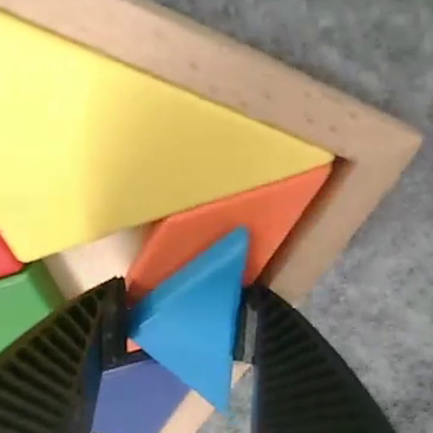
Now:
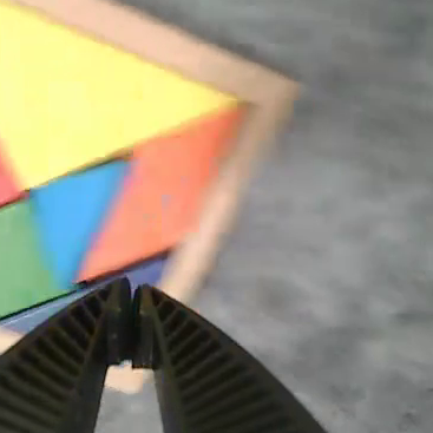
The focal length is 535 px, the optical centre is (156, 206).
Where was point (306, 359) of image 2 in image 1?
hidden
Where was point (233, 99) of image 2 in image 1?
[317, 153]
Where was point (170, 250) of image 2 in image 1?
hidden
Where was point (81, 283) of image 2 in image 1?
hidden
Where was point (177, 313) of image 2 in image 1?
on the gripper
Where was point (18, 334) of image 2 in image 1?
out of view
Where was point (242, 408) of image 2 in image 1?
on the gripper
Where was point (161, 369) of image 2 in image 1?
on the gripper
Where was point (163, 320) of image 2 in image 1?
on the gripper
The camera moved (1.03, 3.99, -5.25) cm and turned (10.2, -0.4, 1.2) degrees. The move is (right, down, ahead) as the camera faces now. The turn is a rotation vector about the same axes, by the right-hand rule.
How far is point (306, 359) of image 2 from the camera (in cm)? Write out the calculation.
In image 1: hidden, so can't triangulate
Depth ≈ 20.3 cm
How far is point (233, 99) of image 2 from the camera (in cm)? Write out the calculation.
In image 1: (317, 153)
Lens distortion: small
With the camera's turn undone = (317, 153) rotated by (-10.2, 0.4, -1.2) degrees = (321, 245)
Shift in y = 245 − 99 = 146 px
Pixels from centre = 245 − 206 = 39 px
Depth = (focal length × move down − pixels from centre × move ahead) / shift = (535 × 3.99 − 39 × (-5.25)) / 146 = (2134.65 − (-204.75)) / 146 = 2339.4 / 146 = 16.0 cm
